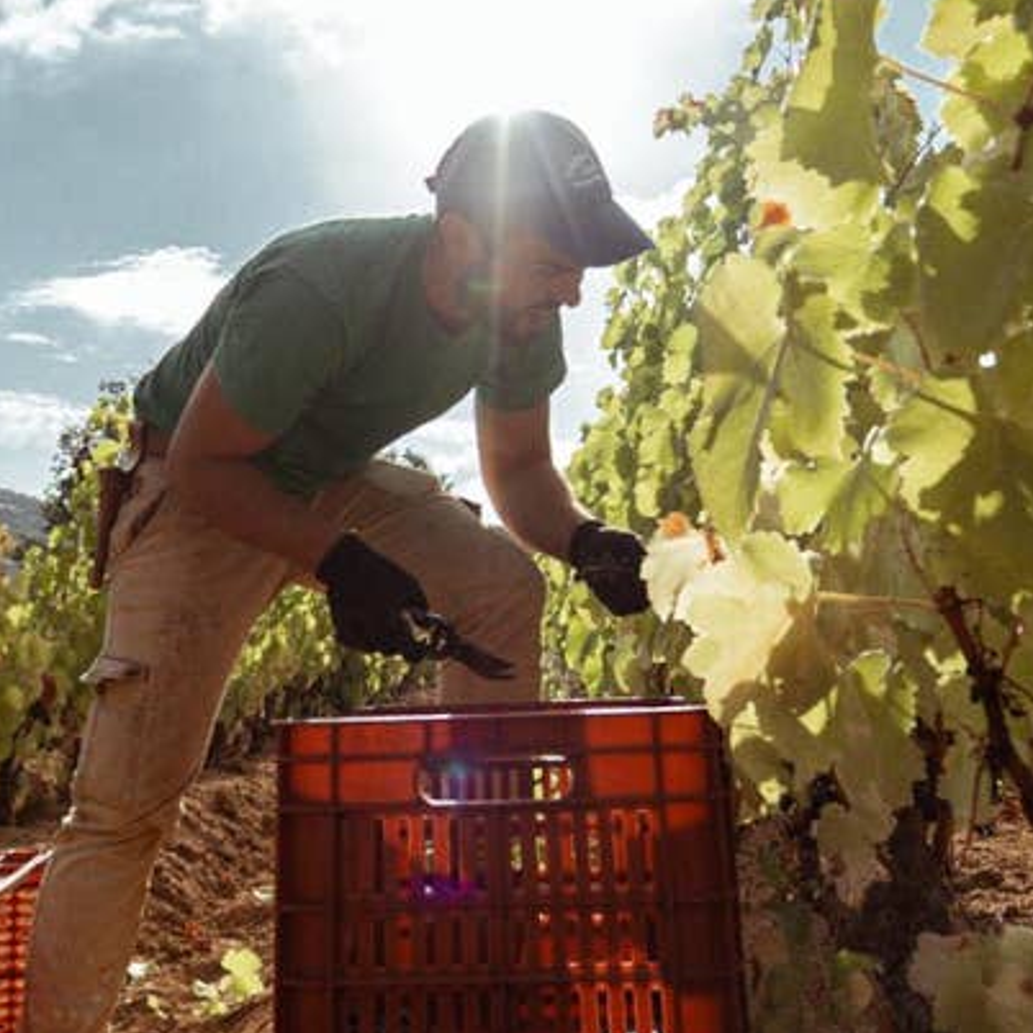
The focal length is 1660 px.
Determine the length of the dark baseball cap.
a. 0.5 feet
b. 1.5 feet
c. 0.3 feet
d. 0.9 feet
Answer: d.
For this image, determine the depth of the man near (312,520).
a. 1.6 feet
b. 0.8 feet
c. 3.2 feet
d. 6.2 feet
Answer: d.
Using depth, how far is the stacked red crate near (507,952) from the green t-shirt near (343,350)?
a. 2.7 feet
b. 5.3 feet
Answer: a.
Tell me how far into the scene the stacked red crate near (507,952) sits, measured from the camera.
a. 17.6 feet
b. 8.9 feet
c. 4.5 feet
Answer: c.
Let me know the depth of the green t-shirt.
a. 1.5 feet
b. 3.1 feet
c. 6.4 feet
d. 0.7 feet
Answer: c.
